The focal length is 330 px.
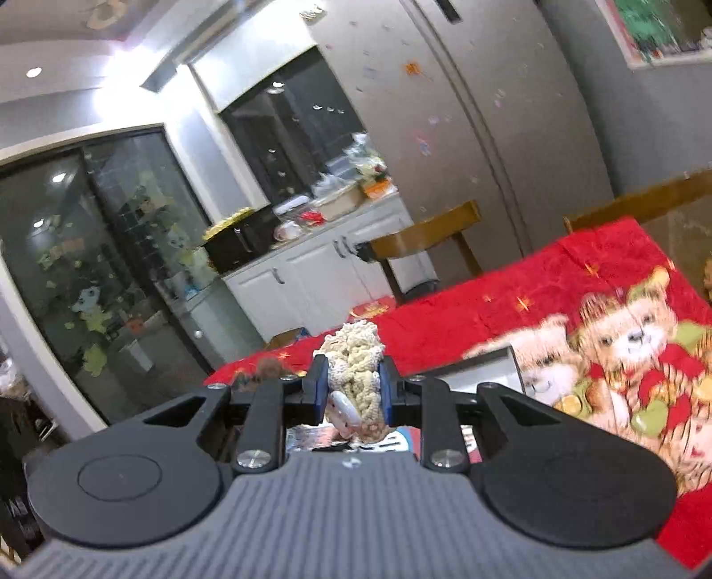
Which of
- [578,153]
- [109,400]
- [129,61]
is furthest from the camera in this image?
[129,61]

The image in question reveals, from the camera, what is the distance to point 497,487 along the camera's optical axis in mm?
45

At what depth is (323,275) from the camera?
2.00 metres

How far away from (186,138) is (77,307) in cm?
157.9

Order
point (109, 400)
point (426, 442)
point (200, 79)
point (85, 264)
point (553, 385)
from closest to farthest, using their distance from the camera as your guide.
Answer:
point (426, 442)
point (553, 385)
point (109, 400)
point (85, 264)
point (200, 79)

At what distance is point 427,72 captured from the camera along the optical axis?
3.548 ft

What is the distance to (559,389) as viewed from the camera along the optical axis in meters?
0.27

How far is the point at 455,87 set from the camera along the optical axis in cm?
108.4

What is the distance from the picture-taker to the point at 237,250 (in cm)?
207.3

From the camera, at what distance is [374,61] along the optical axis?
1103 millimetres

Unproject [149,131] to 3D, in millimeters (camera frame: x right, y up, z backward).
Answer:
(-1559, 1164, -2005)

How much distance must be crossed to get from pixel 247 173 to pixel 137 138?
929 millimetres

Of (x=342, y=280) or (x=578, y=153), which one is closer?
(x=578, y=153)

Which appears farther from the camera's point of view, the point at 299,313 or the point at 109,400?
the point at 299,313

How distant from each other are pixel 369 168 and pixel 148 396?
183.7 cm

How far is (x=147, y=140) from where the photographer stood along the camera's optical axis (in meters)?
2.02

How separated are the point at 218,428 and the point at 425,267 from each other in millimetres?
1798

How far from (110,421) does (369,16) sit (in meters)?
2.20

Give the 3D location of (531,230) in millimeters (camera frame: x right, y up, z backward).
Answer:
(760, 224, -1248)

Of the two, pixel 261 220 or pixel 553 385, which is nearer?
pixel 553 385

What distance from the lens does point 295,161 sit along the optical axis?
7.360 ft

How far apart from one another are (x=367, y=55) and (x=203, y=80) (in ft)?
5.41

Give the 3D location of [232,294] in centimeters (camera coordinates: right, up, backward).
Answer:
(-90.8, -8.9, -241.7)
